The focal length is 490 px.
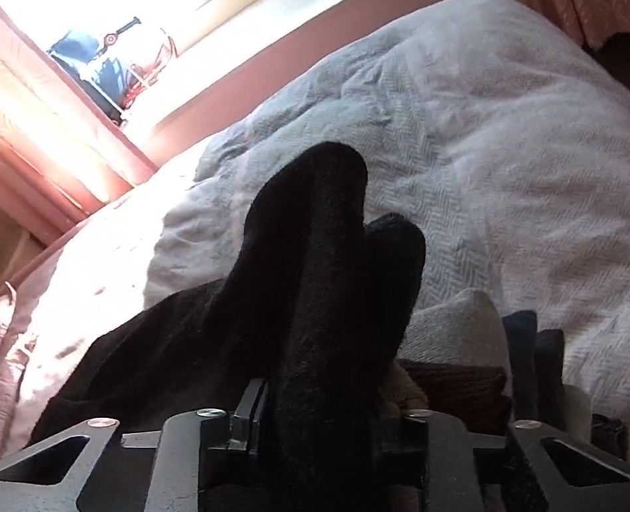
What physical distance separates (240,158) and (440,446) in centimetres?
76.9

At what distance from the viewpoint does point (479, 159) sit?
0.473 m

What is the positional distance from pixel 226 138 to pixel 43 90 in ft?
2.667

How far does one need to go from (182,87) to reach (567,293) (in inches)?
58.07

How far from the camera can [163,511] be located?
2.37 inches

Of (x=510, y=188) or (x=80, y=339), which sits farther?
(x=80, y=339)

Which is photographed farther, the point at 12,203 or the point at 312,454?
the point at 12,203

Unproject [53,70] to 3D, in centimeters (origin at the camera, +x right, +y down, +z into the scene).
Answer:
(-77.3, -55.8, 125.5)

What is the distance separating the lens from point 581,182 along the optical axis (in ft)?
1.218

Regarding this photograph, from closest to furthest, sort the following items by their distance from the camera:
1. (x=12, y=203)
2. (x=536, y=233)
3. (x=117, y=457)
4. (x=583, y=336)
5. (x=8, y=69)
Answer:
(x=117, y=457)
(x=583, y=336)
(x=536, y=233)
(x=8, y=69)
(x=12, y=203)

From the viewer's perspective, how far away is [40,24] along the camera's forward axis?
1.699 metres

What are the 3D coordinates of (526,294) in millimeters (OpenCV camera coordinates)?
(164, 29, 360)

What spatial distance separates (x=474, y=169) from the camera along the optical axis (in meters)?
0.471

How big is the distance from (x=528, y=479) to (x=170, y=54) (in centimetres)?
203.0

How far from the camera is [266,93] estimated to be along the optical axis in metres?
1.421

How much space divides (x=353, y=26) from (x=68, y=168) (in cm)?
99.9

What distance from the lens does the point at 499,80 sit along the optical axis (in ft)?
1.712

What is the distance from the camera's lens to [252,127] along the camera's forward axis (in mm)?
863

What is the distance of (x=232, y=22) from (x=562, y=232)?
172.0cm

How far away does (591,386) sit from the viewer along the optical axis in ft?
0.929

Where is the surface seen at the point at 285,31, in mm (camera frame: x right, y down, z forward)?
(-83, -652, 1337)

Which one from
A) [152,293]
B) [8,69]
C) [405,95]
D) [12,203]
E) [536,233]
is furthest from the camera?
[12,203]

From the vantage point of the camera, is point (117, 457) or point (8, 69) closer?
point (117, 457)
